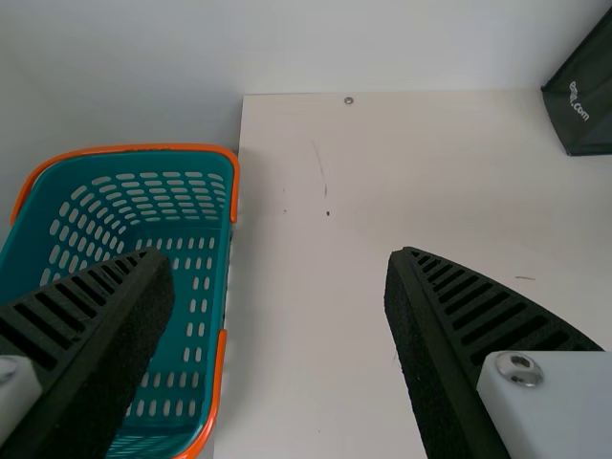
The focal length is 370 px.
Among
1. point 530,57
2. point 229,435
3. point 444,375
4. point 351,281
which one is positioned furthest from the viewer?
point 530,57

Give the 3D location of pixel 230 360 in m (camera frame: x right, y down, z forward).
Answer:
(-0.086, 0.157, 0.428)

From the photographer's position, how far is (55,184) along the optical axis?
0.495m

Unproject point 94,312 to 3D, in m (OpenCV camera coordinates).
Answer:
(-0.050, 0.021, 0.087)

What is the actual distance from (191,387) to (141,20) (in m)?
0.511

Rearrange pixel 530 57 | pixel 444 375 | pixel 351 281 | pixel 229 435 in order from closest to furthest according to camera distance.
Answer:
pixel 444 375
pixel 229 435
pixel 351 281
pixel 530 57

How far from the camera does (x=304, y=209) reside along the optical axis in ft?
1.698

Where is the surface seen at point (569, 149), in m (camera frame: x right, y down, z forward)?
(0.385, -0.108, 0.540)

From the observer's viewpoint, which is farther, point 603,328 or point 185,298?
point 185,298

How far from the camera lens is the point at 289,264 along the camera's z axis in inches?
18.93

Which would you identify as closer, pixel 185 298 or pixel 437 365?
pixel 437 365

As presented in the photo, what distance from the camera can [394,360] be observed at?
42.2 cm

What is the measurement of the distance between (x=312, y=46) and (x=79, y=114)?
1.397ft

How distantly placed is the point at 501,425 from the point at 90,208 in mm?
617

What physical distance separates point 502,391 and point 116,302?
0.276 feet

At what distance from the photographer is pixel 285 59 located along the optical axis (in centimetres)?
56.5

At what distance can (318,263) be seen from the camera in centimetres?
48.0

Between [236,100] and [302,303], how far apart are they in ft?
1.227

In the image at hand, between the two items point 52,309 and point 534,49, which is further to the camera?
point 534,49

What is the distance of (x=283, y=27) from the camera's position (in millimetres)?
519

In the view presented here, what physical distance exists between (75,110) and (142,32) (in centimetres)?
22.2

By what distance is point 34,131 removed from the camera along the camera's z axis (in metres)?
0.589

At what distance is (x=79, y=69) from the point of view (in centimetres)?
57.1
